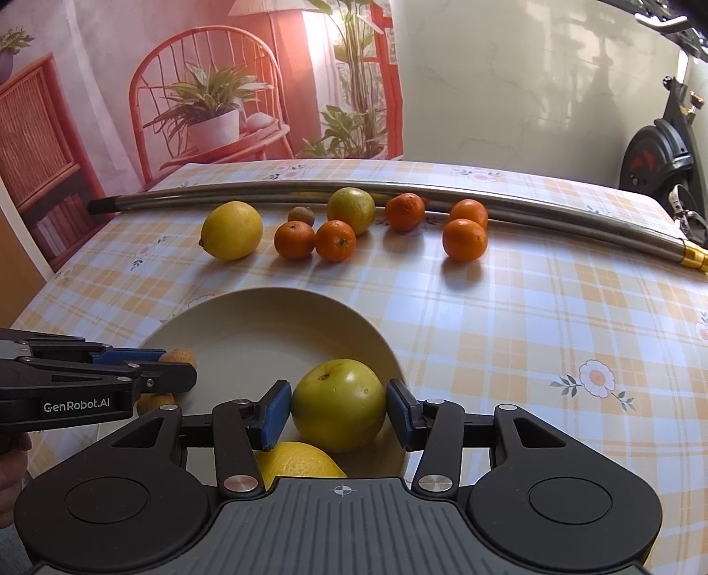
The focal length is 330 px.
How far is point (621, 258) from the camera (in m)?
0.242
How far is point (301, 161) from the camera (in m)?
0.495
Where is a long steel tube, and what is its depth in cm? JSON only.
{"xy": [508, 199], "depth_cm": 28.3}
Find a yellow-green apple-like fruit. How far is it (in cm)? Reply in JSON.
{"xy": [339, 404], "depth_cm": 12.6}
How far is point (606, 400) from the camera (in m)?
0.157
